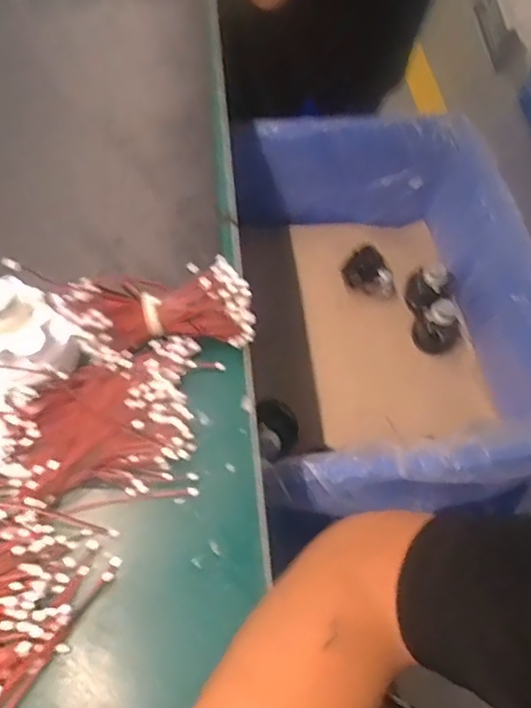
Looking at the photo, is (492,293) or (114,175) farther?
(492,293)

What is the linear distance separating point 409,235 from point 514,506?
518 mm

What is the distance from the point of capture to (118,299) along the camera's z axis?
1.299 feet

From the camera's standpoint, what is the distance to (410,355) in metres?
0.851

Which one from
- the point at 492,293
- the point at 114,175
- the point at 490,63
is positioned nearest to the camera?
the point at 114,175

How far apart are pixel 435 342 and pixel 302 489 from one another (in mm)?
406

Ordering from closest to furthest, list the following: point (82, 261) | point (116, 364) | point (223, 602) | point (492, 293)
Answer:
point (223, 602) → point (116, 364) → point (82, 261) → point (492, 293)

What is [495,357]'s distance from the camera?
76.2 centimetres

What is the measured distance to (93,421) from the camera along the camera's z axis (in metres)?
0.358

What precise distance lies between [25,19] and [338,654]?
706 millimetres

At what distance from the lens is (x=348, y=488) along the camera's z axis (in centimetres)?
54.0

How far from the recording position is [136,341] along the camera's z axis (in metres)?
0.404

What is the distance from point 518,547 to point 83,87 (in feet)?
1.915

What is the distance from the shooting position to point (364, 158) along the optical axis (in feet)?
2.876

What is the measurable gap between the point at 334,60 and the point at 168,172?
20.25 inches

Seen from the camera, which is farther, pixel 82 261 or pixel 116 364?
pixel 82 261

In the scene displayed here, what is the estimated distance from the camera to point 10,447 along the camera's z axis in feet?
1.138

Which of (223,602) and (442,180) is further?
(442,180)

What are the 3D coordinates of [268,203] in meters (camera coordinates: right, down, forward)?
(0.005, -0.241, 0.879)

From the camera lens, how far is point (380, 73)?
35.85 inches

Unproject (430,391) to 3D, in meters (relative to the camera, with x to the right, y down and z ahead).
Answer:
(0.241, 0.054, 0.802)

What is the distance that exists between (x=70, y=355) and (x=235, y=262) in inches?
6.17

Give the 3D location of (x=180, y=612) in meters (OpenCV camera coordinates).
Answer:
(-0.051, 0.154, 0.327)
